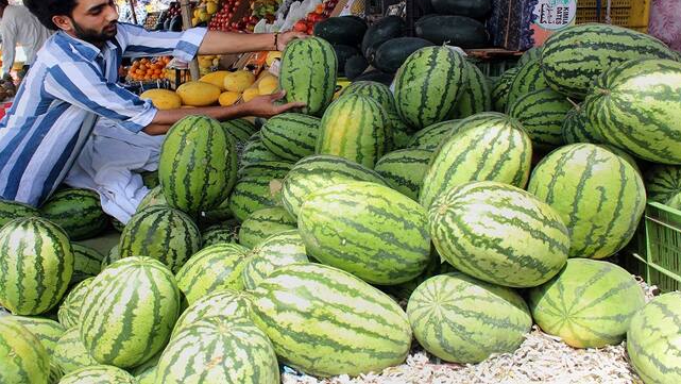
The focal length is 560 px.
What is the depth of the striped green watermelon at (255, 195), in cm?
245.5
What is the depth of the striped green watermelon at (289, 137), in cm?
271.1
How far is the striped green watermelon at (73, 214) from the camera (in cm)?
302.0
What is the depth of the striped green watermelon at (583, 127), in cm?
197.7
